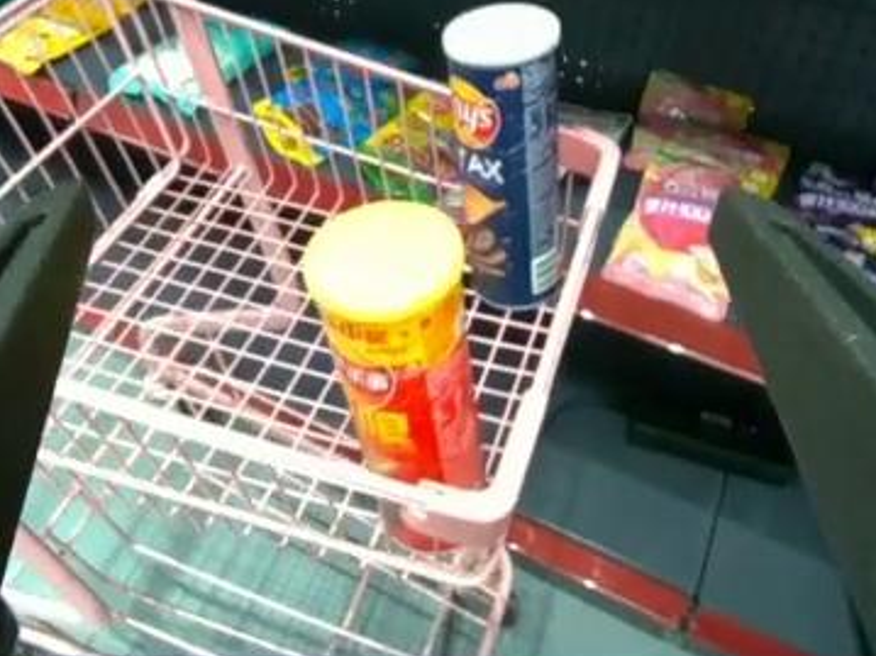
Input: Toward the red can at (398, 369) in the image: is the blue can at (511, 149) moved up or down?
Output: Down
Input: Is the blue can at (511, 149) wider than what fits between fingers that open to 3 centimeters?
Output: Yep
